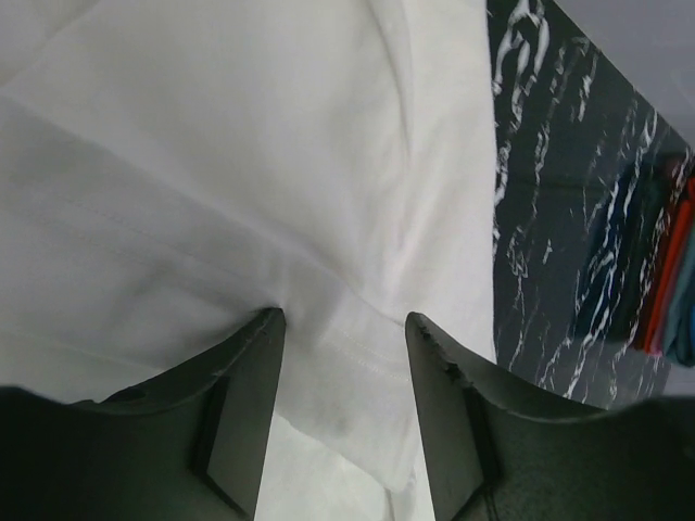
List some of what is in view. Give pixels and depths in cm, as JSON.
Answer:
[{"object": "cloth", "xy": [273, 163], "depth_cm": 13.7}]

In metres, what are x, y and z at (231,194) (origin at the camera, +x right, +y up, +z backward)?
(-0.036, 0.022, -0.131)

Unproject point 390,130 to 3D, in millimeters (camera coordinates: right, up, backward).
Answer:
(16, 52, -166)

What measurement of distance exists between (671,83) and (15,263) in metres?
0.423

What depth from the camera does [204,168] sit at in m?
0.124

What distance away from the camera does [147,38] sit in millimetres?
107

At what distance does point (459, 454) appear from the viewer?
77 millimetres

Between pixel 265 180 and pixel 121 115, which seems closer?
pixel 121 115

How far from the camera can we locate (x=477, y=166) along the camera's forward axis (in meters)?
0.203

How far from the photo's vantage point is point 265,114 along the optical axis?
13.2 cm

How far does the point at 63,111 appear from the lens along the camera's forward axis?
0.100m

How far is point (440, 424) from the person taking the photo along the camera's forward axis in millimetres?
94

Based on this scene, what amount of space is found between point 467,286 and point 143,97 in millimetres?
167

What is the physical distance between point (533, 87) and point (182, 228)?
0.199 m

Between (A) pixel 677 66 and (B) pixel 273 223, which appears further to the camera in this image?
(A) pixel 677 66

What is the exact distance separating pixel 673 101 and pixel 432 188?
31.2cm

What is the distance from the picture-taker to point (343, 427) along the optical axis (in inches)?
7.18

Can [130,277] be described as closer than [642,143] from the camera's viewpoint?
Yes
